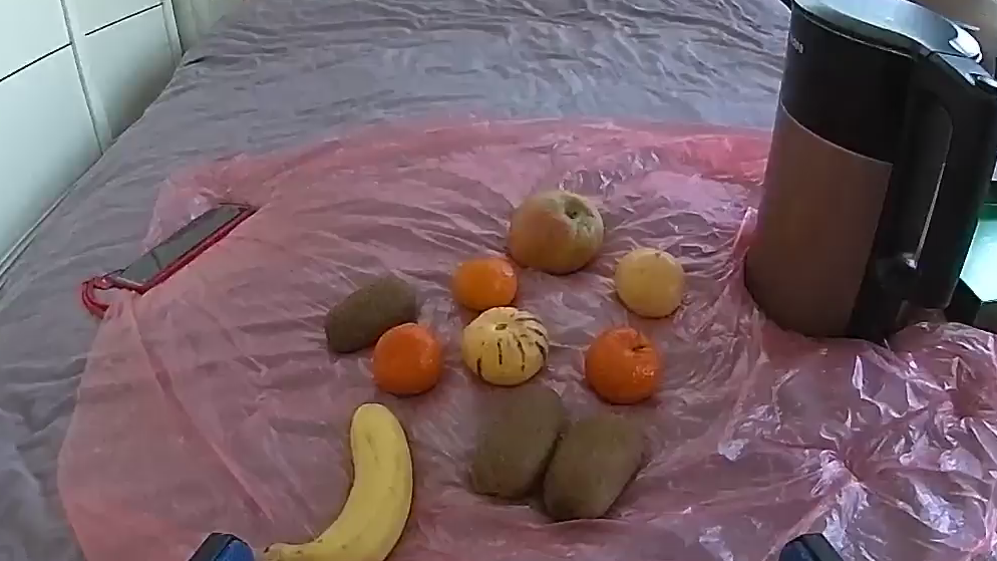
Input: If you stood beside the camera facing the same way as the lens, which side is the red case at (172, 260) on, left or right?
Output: Left
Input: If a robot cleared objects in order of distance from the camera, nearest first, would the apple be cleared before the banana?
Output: No
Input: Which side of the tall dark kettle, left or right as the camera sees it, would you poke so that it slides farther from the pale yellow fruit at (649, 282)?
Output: Left
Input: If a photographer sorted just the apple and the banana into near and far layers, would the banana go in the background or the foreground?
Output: The foreground
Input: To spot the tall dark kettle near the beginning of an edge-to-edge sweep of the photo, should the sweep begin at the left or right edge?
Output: Right
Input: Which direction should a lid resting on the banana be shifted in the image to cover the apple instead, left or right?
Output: Right
